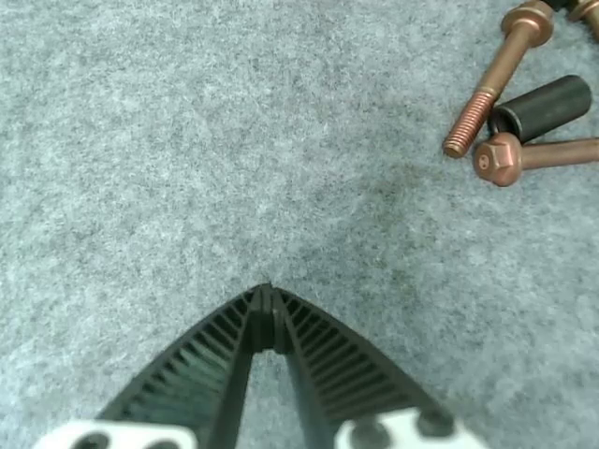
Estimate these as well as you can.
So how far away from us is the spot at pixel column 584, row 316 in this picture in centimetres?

The spot at pixel column 584, row 316 sits 15.6 cm from the camera.

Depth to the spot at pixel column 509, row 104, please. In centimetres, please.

The spot at pixel column 509, row 104 has a depth from the camera of 16.4 cm.

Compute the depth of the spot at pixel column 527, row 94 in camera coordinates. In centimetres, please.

Measured from the camera, the spot at pixel column 527, row 94 is 16.7 cm away.

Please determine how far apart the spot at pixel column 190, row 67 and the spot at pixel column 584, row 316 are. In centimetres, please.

The spot at pixel column 584, row 316 lies at a distance from the spot at pixel column 190, row 67 of about 18.4 cm.

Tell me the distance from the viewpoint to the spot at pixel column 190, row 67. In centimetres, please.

The spot at pixel column 190, row 67 lies at roughly 18.2 cm from the camera.

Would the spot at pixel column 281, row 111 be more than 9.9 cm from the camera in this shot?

yep

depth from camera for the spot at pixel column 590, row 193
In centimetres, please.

Measured from the camera, the spot at pixel column 590, row 193 is 17.0 cm away.

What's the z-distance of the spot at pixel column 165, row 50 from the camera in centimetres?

In camera coordinates, the spot at pixel column 165, row 50 has a depth of 18.4 cm.

